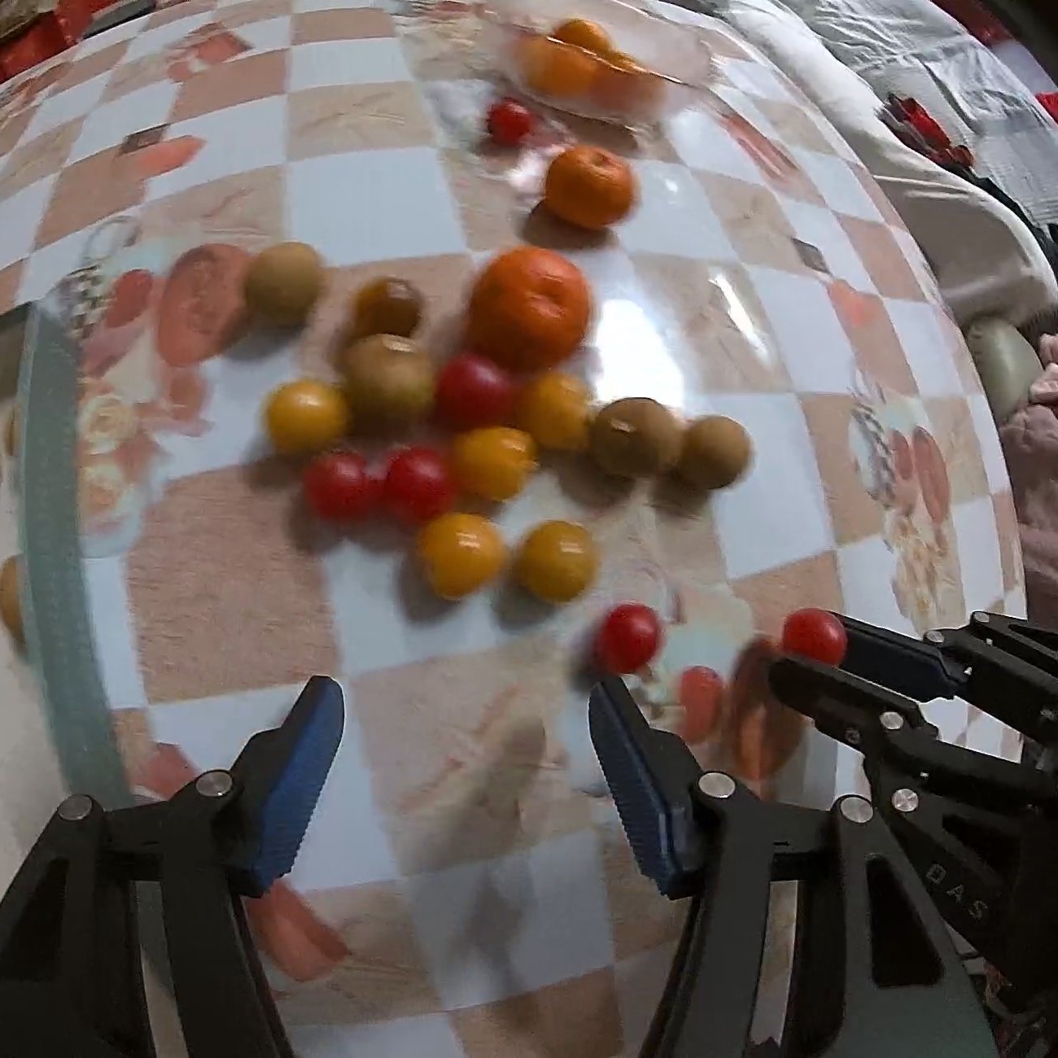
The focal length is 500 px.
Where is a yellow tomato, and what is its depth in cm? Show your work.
Pixel: (462, 553)
Endpoints: (424, 568), (499, 534)
Apparent span = sqrt((499 - 424)^2 + (568 - 534)^2) = 82 px
Real span ≈ 2.0 cm
Depth = focal length * real span / apparent span = 500 * 2.0 / 82 = 12.2 cm
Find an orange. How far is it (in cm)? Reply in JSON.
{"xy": [531, 303], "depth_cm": 11.8}
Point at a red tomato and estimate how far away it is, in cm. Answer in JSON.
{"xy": [815, 633], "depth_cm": 12.1}
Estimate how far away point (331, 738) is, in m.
0.106
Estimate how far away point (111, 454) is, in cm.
12.5
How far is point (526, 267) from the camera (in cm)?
11.6
